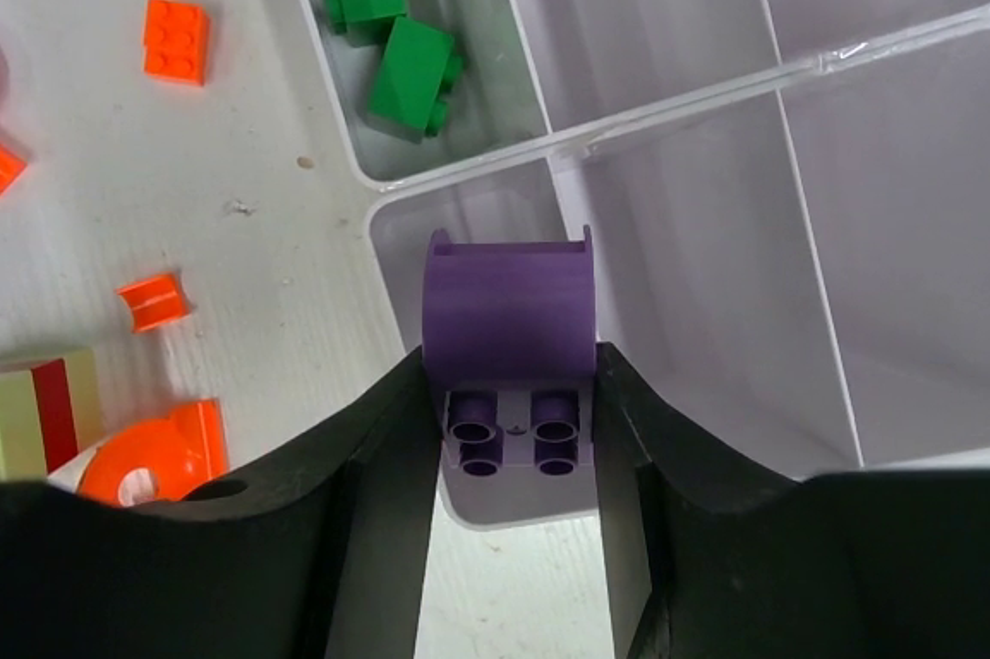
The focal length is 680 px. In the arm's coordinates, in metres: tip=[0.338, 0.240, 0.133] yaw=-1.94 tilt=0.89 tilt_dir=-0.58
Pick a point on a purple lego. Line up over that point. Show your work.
Purple lego: pixel (510, 309)
Spot straight below the gripper: (518, 360)
Error right in the picture: about -0.006 m
Error up in the picture: about 0.013 m
Picture right, in the arm's axes = (cos(yaw), sin(yaw)) = (cos(-1.94), sin(-1.94)) = (-0.361, -0.933)
Picture up, in the arm's axes = (-sin(yaw), cos(yaw)) = (0.933, -0.361)
Move = error right * picture right + error up * picture up = -0.006 * (-0.361, -0.933) + 0.013 * (0.933, -0.361) = (0.014, 0.001) m
Target = tip + move = (0.338, 0.240) + (0.014, 0.001) = (0.352, 0.241) m
Distance to move = sqrt(0.014^2 + 0.001^2) = 0.014 m
Lined up before moving (within 0.02 m)? 0.014 < 0.02, so yes
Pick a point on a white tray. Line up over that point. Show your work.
White tray: pixel (750, 66)
Spot straight below the gripper: (518, 360)
Error right in the picture: about 0.057 m
Error up in the picture: about 0.068 m
Picture right, in the arm's axes = (cos(yaw), sin(yaw)) = (cos(-1.94), sin(-1.94)) = (-0.361, -0.933)
Picture up, in the arm's axes = (-sin(yaw), cos(yaw)) = (0.933, -0.361)
Move = error right * picture right + error up * picture up = 0.057 * (-0.361, -0.933) + 0.068 * (0.933, -0.361) = (0.043, -0.078) m
Target = tip + move = (0.338, 0.240) + (0.043, -0.078) = (0.381, 0.162) m
Distance to move = sqrt(0.043^2 + (-0.078)^2) = 0.089 m
Lined up before moving (within 0.02 m)? 0.089 >= 0.02, so no
